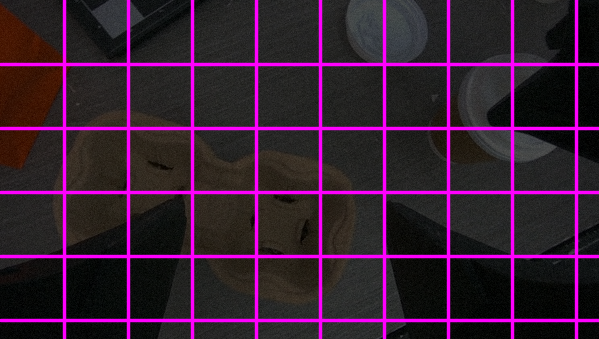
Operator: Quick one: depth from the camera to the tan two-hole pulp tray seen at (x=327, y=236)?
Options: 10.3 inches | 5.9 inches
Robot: 10.3 inches
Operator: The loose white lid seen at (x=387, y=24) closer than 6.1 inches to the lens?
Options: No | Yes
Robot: No
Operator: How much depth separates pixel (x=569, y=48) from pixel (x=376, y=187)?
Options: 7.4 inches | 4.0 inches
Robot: 7.4 inches
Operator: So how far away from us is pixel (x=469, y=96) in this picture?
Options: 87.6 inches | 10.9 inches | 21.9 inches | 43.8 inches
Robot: 10.9 inches
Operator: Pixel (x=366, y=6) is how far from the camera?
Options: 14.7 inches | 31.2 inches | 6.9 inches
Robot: 14.7 inches
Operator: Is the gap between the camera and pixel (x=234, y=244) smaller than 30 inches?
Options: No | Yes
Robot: Yes
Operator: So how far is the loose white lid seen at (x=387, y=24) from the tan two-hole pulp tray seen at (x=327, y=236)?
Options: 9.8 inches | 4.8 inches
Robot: 9.8 inches
